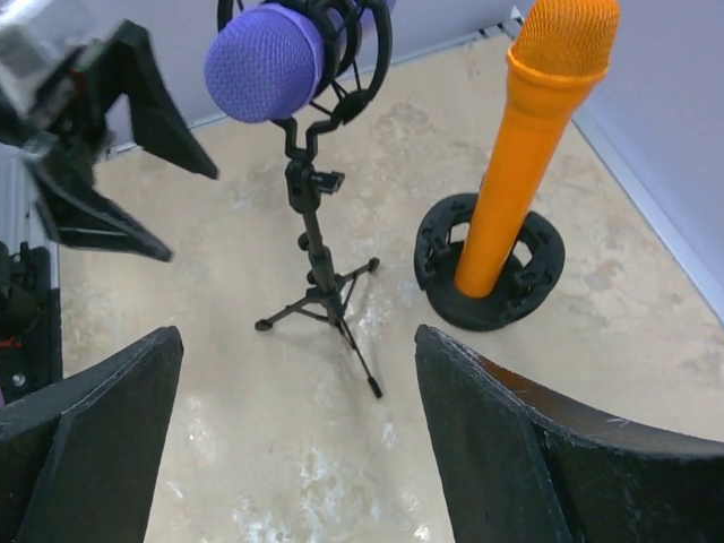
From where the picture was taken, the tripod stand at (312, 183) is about three hundred eleven millimetres away.
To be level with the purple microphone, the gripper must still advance one hundred twenty-nine millimetres.
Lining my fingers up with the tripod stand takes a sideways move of ten millimetres right.
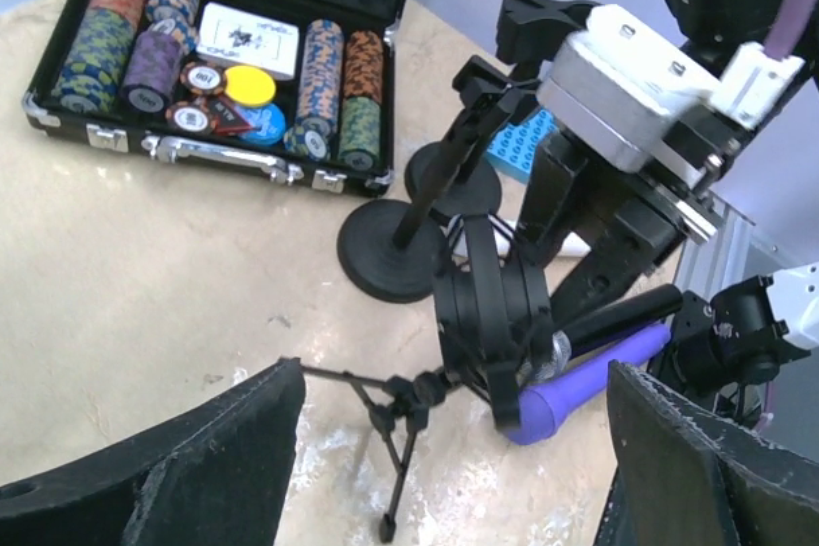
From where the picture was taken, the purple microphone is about five hundred five millimetres away.
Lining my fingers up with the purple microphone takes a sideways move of sixty-eight millimetres right.
